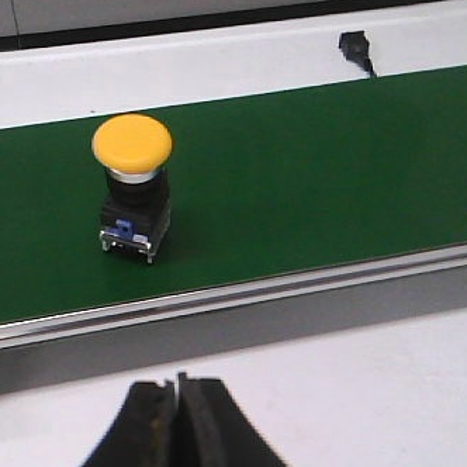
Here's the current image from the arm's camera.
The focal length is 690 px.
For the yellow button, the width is 0.038 m.
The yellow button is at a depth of 0.325 m.
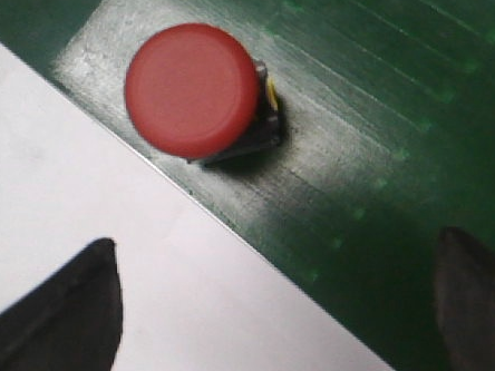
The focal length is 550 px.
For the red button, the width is 0.035 m.
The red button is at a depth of 0.142 m.
